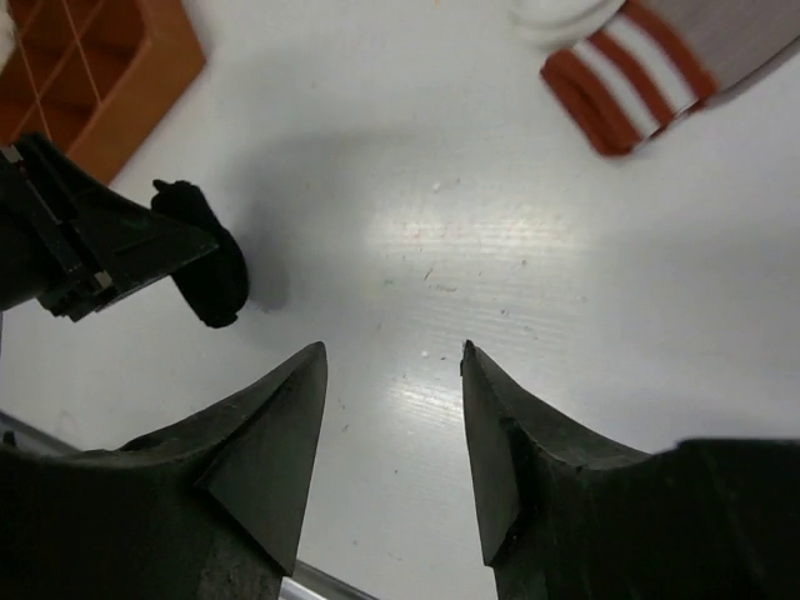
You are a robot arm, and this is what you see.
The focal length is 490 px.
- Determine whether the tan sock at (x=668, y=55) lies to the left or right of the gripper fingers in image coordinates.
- Right.
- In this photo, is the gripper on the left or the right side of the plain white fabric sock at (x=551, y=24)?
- Left.
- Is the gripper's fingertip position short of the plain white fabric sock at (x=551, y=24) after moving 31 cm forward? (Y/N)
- N.
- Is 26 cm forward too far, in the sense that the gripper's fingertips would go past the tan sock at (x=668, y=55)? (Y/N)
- Y.
